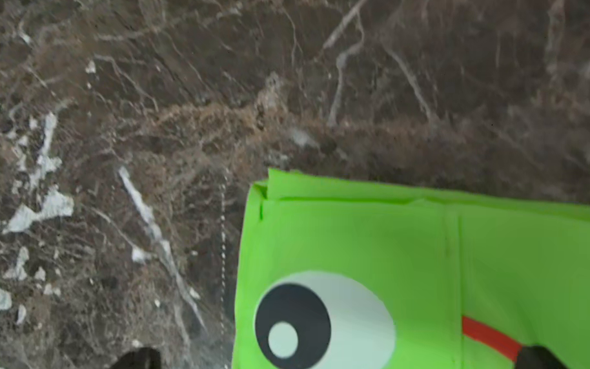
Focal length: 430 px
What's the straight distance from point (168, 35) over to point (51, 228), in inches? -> About 4.5 in
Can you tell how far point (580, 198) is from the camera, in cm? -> About 15.7 cm
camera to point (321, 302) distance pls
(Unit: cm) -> About 16.1 cm
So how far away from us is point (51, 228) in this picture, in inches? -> About 9.7 in
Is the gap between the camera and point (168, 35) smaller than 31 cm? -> Yes
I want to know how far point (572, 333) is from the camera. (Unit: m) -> About 0.131 m
